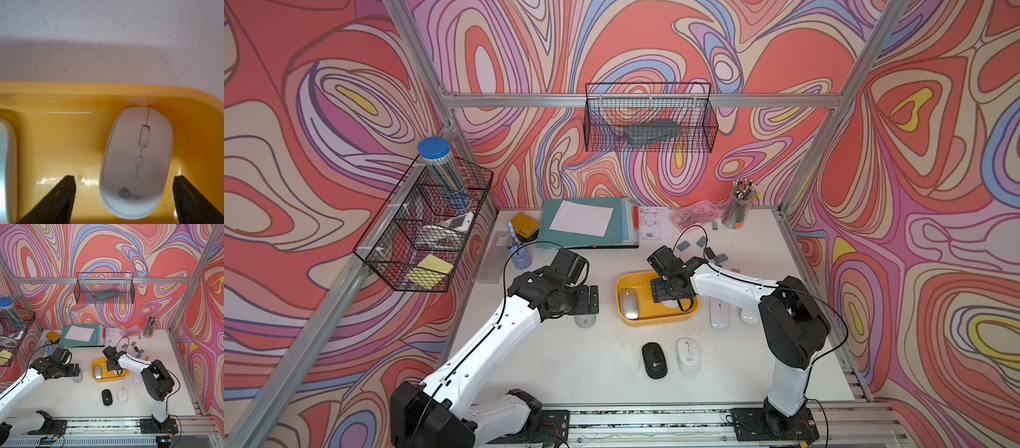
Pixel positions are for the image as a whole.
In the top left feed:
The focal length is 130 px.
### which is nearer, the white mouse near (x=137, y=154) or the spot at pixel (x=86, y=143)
The white mouse near (x=137, y=154).

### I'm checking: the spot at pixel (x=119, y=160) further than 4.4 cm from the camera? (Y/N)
Y.

